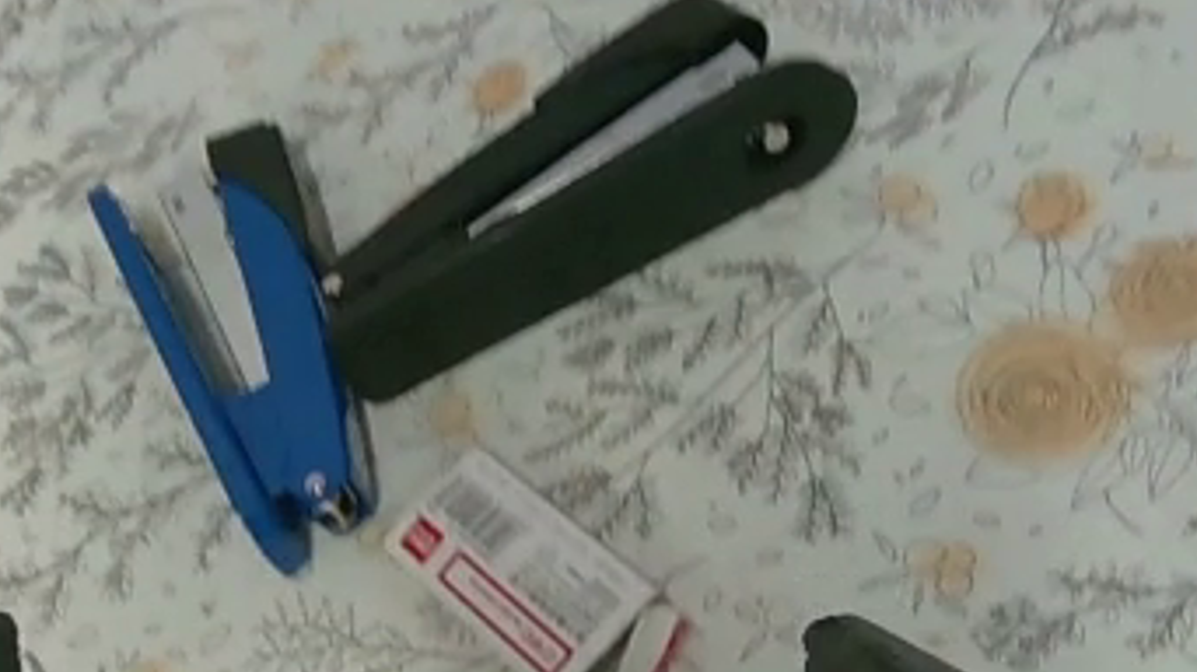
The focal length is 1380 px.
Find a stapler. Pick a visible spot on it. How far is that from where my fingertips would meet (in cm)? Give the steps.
Where the fingertips would meet: at (408, 653), depth ≈ 14.9 cm
Stapler: at (670, 131), depth ≈ 37.0 cm
Ahead = object depth - fingertip depth = 37.0 - 14.9 = 22.1 cm
Right of the fingertips ≈ 7.0 cm
Down from the fingertips ≈ -11.3 cm
Distance = √(ahead² + right² + down²) = √(22.1² + 7.0² + (-11.3)²) = 25.8 cm
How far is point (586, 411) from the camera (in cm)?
38.4
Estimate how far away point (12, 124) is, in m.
0.524
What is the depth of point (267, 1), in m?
0.502
